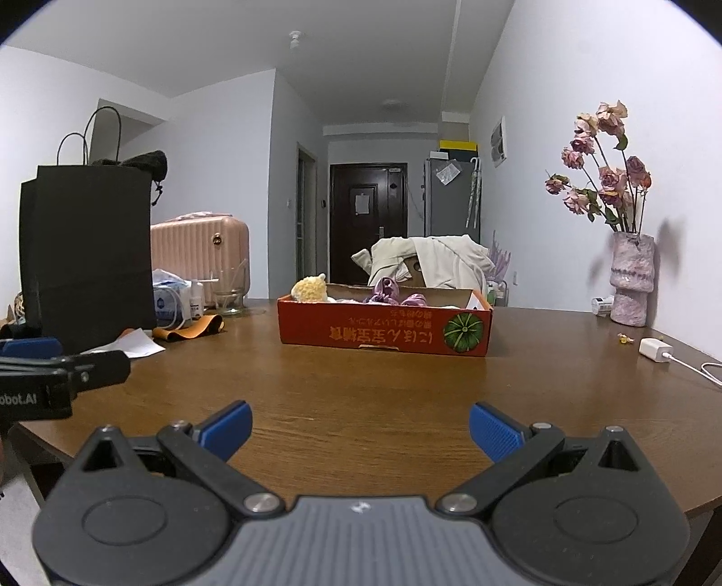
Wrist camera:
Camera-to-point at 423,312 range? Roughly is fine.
about 47 centimeters
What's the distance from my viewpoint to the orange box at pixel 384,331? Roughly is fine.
about 49 centimeters
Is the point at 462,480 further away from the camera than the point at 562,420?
nope
